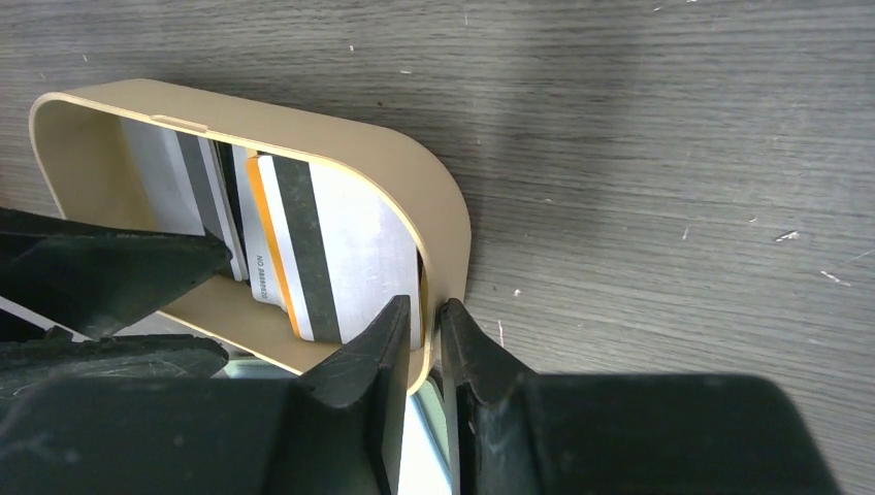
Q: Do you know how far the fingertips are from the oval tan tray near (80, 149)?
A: ~172 mm
